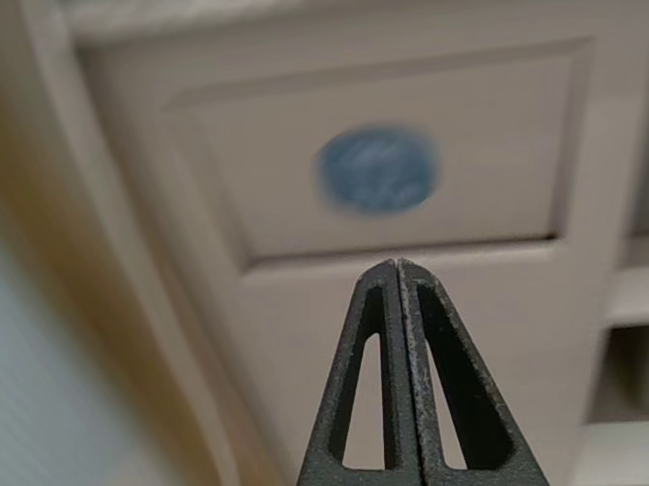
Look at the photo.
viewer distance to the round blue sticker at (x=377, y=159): 20.5 inches
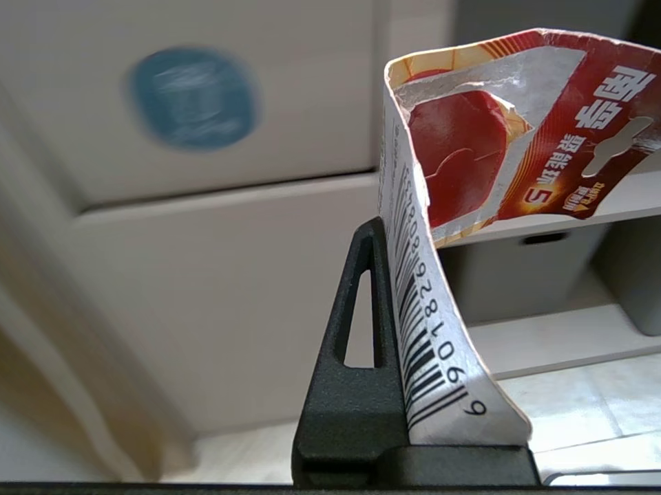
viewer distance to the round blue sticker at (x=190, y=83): 14.1 inches
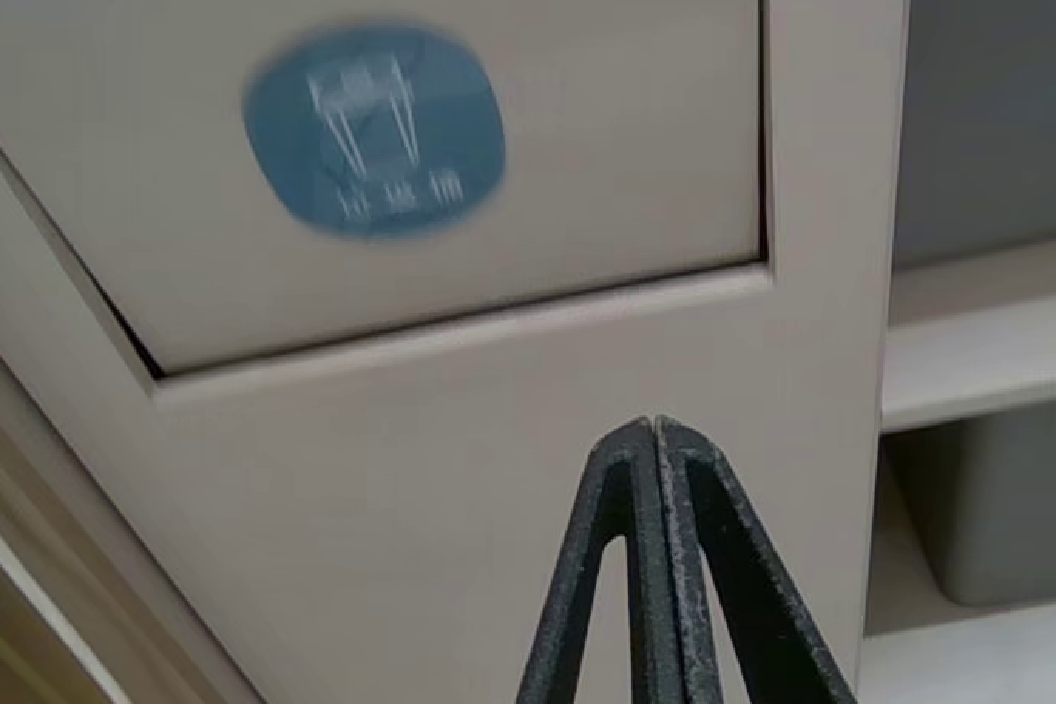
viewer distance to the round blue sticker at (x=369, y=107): 15.5 inches
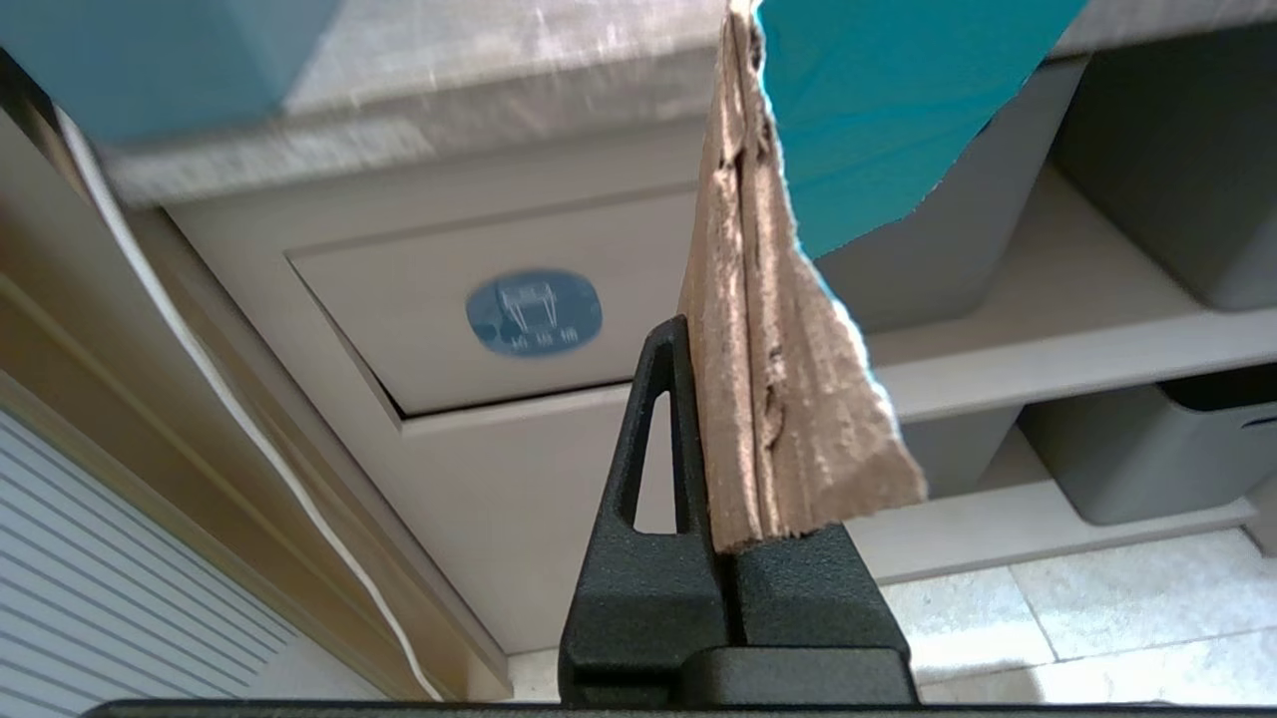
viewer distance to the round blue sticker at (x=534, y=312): 19.7 inches
